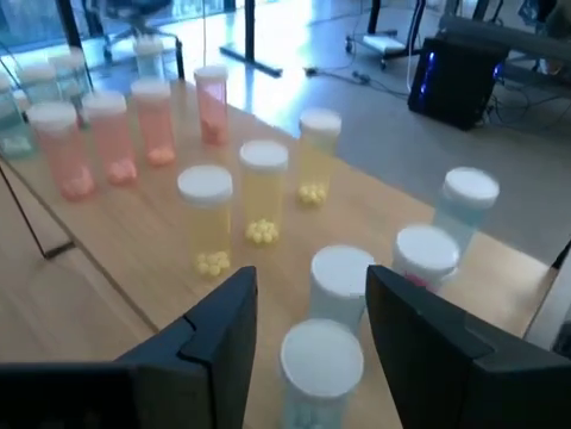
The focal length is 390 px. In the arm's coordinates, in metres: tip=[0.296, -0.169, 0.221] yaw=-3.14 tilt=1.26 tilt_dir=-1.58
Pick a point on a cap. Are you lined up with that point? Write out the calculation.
Cap: at (206, 188)
Where the gripper would land if it went straight down: (298, 420)
Offset right in the image ≈ -0.045 m
Offset up in the image ≈ 0.076 m
Image right, in the arm's axes = (cos(yaw), sin(yaw)) = (cos(-3.14), sin(-3.14)) = (-1.000, -0.002)
Image up, in the arm's axes = (-sin(yaw), cos(yaw)) = (0.002, -1.000)
Move = offset right · image right + offset up · image up = -0.045 · (-1.000, -0.002) + 0.076 · (0.002, -1.000) = (0.045, -0.076) m
New position = tip + move = (0.296, -0.169) + (0.045, -0.076) = (0.341, -0.245) m
Length of the move = √(0.045² + (-0.076)²) = 0.088 m
Lined up (within 0.02 m)? 0.088 ≥ 0.02, so no
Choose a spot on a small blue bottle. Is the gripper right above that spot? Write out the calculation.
Small blue bottle: at (470, 186)
Where the gripper would land if it went straight down: (298, 420)
Offset right in the image ≈ 0.085 m
Offset up in the image ≈ 0.087 m
Image right, in the arm's axes = (cos(yaw), sin(yaw)) = (cos(-3.14), sin(-3.14)) = (-1.000, -0.002)
Image up, in the arm's axes = (-sin(yaw), cos(yaw)) = (0.002, -1.000)
Move = offset right · image right + offset up · image up = 0.085 · (-1.000, -0.002) + 0.087 · (0.002, -1.000) = (-0.085, -0.087) m
New position = tip + move = (0.296, -0.169) + (-0.085, -0.087) = (0.211, -0.256) m
Length of the move = √((-0.085)² + (-0.087)²) = 0.122 m
Lined up (within 0.02 m)? 0.122 ≥ 0.02, so no
